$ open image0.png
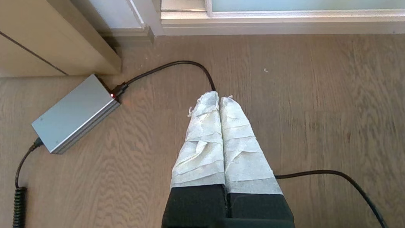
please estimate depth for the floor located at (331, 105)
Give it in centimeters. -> About 69.3 centimetres.
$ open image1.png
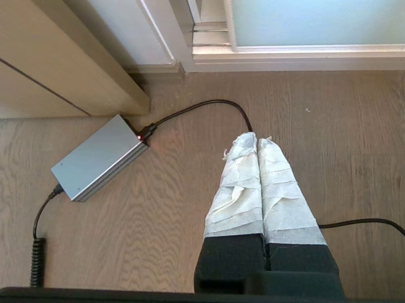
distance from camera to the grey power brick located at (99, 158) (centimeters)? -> About 69.7 centimetres.
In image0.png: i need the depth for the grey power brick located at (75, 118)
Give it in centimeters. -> About 65.5 centimetres.
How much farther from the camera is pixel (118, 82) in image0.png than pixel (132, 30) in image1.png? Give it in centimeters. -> 14.0 centimetres.
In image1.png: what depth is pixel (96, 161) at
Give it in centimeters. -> About 69.6 centimetres.
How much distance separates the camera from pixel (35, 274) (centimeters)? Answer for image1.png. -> About 70.0 centimetres.
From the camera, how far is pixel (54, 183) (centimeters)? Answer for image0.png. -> About 67.6 centimetres.
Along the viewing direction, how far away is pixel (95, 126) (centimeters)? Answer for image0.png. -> About 70.5 centimetres.
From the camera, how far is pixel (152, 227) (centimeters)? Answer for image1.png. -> About 69.0 centimetres.
